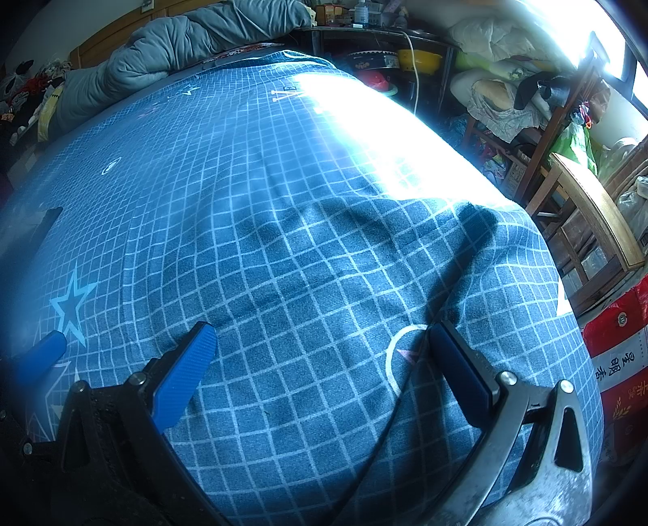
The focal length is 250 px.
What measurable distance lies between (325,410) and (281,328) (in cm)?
4.6

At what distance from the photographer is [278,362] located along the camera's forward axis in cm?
11.2

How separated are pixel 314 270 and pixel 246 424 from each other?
0.290ft

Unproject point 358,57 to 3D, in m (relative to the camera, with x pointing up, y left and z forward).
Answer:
(0.964, -0.197, 0.872)

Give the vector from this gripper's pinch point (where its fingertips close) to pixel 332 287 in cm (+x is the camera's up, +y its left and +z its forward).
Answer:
(2.4, -0.7, 0.4)

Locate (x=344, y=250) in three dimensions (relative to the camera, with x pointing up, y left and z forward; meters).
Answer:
(0.007, -0.016, 0.145)

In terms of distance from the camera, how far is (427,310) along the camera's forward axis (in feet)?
0.41

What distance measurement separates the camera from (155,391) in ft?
0.20

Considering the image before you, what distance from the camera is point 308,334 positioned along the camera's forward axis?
120 mm

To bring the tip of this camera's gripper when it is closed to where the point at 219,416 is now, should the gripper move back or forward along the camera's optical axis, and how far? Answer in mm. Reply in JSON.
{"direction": "back", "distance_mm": 32}

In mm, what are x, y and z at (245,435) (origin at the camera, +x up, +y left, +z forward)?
(-79, 33, 92)

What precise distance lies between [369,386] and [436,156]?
0.22m

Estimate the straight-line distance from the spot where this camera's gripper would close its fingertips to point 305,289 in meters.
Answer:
0.02

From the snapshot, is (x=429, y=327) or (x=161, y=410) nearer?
(x=161, y=410)

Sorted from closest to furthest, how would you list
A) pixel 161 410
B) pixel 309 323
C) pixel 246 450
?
pixel 161 410, pixel 246 450, pixel 309 323

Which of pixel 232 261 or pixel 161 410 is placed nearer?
pixel 161 410

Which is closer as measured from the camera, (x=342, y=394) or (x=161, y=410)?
(x=161, y=410)

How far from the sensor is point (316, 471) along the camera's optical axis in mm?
82

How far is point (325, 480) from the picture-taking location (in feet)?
0.26

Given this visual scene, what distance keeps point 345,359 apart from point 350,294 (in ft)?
0.12

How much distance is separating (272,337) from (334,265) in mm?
52

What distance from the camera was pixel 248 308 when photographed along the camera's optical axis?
128 millimetres

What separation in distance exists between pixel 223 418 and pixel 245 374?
0.083ft

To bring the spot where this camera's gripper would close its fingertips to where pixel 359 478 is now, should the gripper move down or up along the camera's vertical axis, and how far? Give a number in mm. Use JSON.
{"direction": "down", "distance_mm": 58}

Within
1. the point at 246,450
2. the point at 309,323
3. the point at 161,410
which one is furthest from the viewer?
the point at 309,323

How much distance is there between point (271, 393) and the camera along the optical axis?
10.4cm

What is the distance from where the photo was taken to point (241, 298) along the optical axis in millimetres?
132
